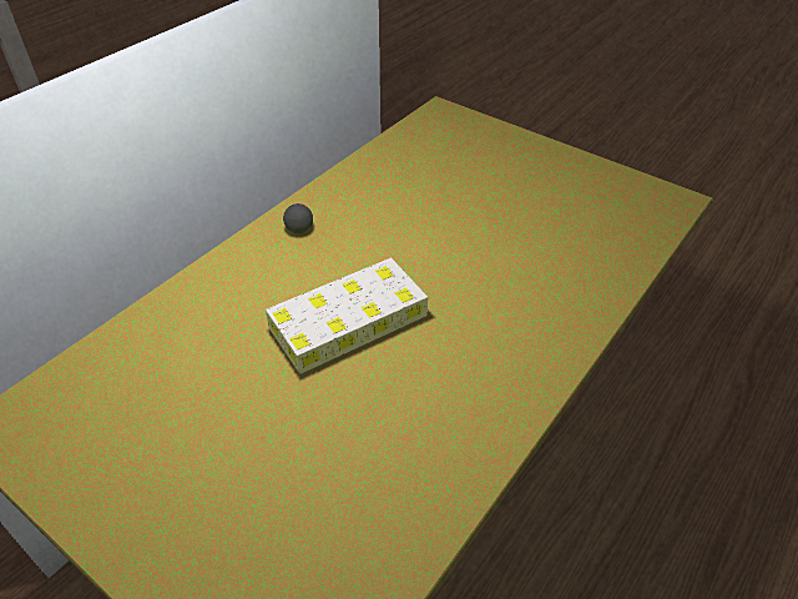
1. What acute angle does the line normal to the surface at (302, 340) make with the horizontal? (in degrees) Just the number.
90
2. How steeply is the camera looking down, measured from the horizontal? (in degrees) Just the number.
45
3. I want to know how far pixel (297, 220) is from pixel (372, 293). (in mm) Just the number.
245
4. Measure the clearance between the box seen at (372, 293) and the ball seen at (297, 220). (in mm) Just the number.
176
